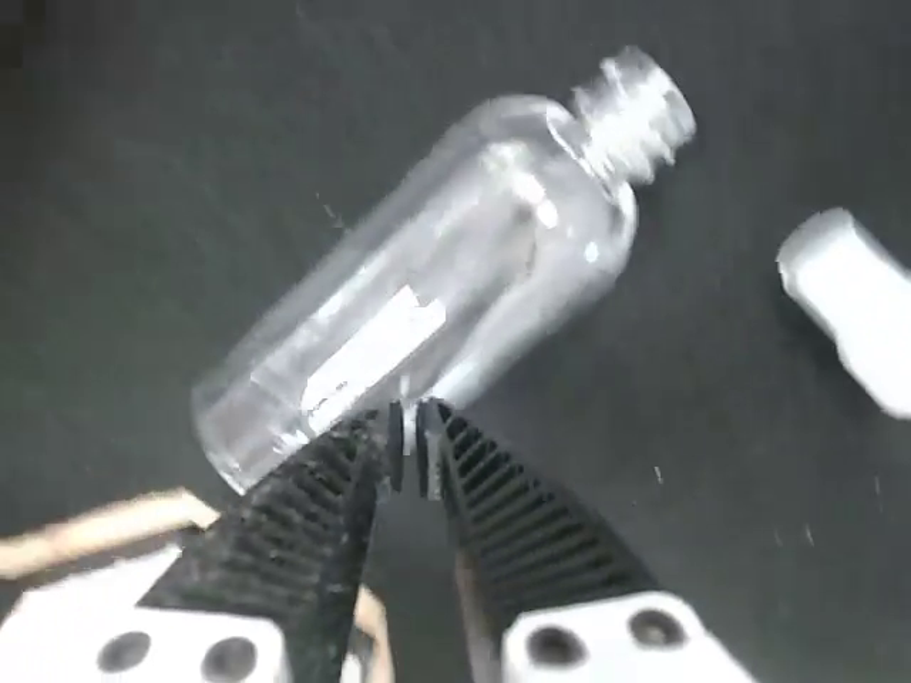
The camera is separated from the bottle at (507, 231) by 5.7 in.
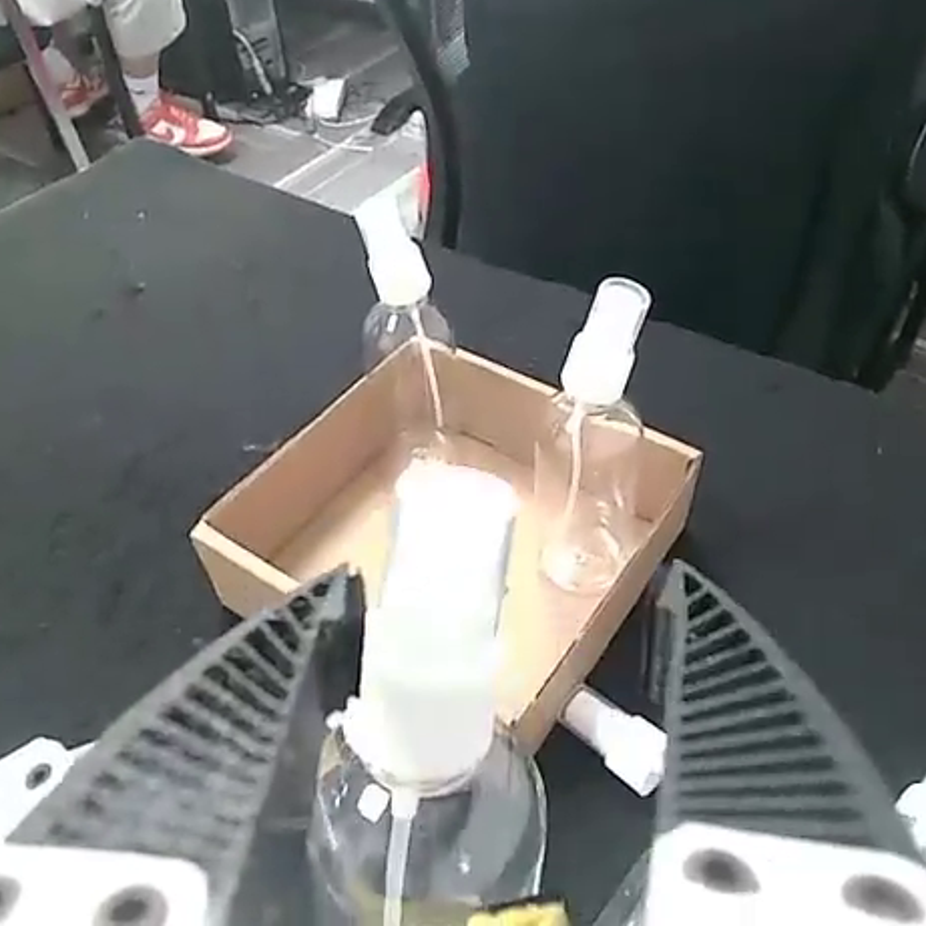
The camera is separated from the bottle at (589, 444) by 13.0 in.
